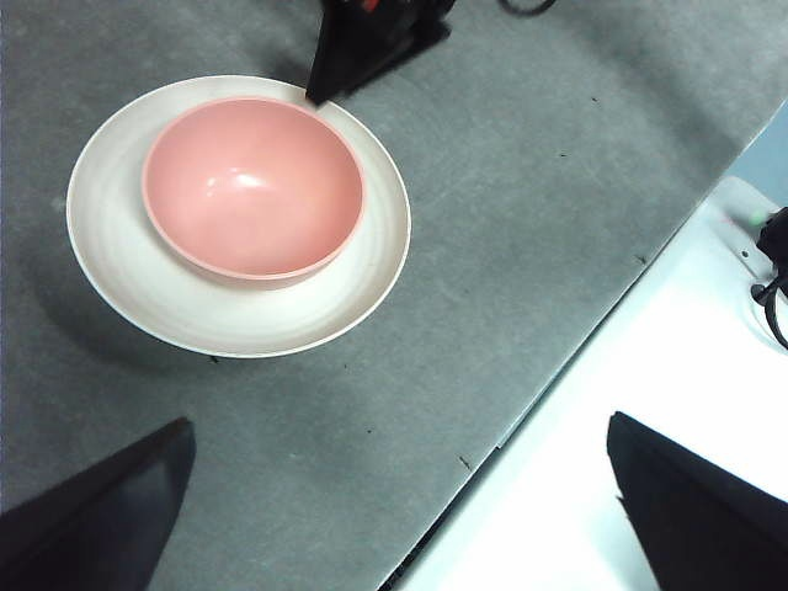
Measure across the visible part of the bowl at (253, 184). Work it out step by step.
Physical span ≈ 12.4 cm
Edge pixels: (143, 188), (363, 188)
Span in pixels = 363 - 143 = 220 px
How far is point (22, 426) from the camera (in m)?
0.29
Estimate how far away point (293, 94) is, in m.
0.39
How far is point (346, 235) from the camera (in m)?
0.33
